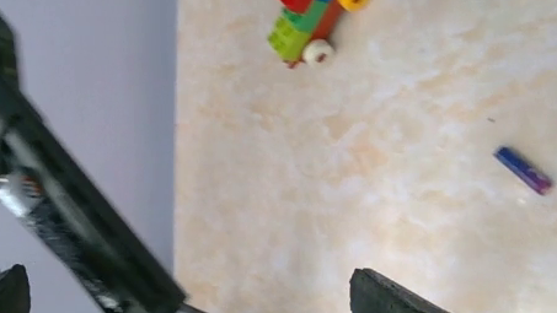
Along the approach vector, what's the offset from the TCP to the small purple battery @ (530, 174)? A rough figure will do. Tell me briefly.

The small purple battery @ (530, 174): 17 cm.

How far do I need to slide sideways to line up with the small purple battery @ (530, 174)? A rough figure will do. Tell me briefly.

About 23 cm right, I think.

